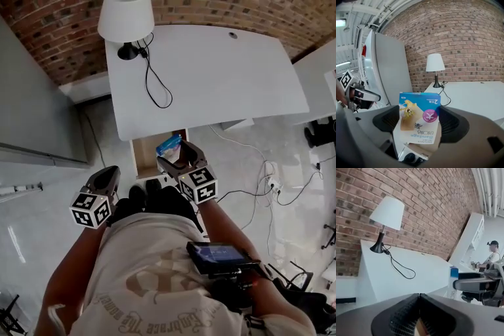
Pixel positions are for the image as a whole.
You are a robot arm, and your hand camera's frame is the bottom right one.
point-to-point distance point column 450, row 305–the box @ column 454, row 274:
14 cm
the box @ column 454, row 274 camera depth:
20 cm
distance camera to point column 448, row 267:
108 cm
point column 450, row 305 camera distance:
7 cm
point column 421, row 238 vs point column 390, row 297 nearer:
Point column 390, row 297
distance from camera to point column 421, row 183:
73 cm
